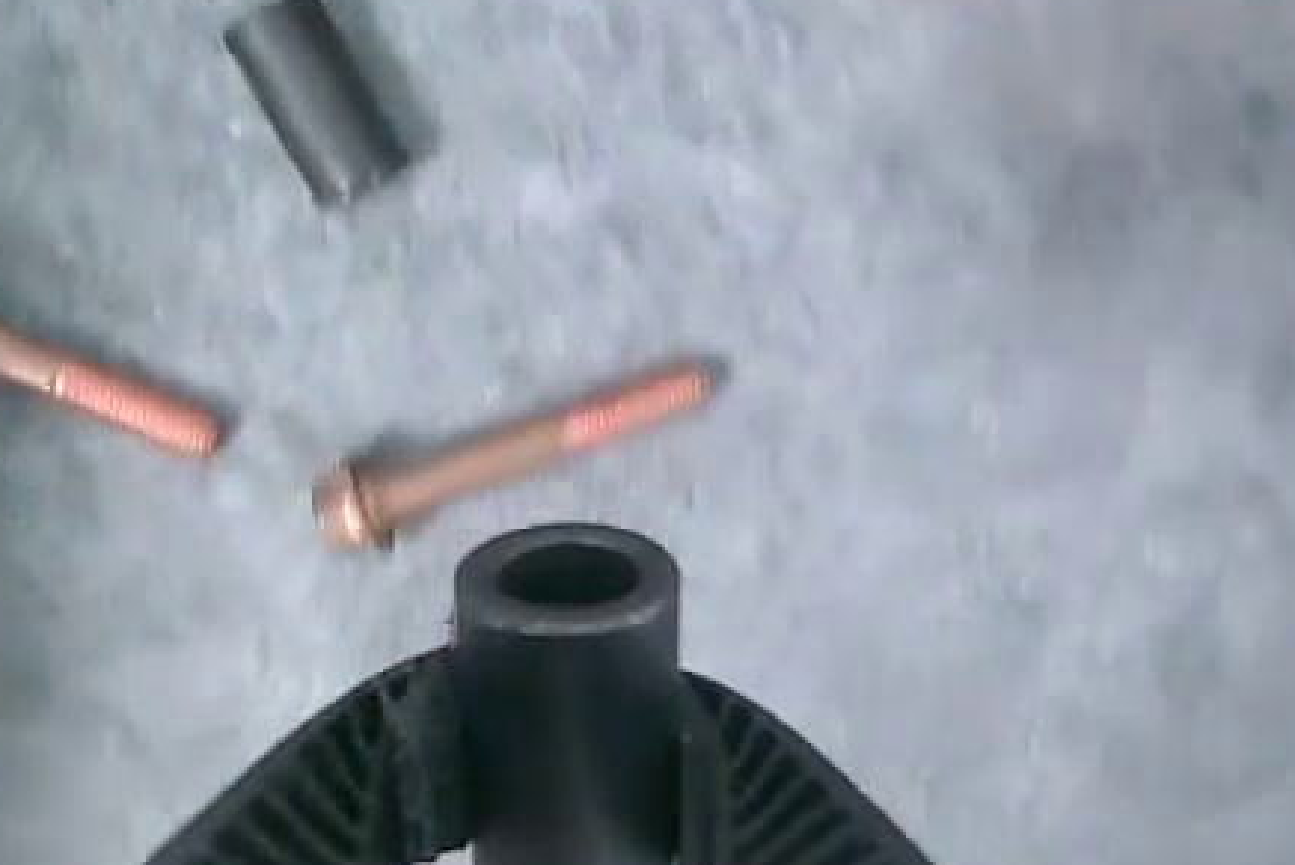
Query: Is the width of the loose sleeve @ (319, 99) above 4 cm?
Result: No.
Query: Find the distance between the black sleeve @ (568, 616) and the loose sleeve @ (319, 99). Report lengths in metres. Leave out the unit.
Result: 0.14
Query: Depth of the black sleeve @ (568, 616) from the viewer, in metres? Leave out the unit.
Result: 0.11
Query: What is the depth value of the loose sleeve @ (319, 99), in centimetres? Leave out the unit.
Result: 22
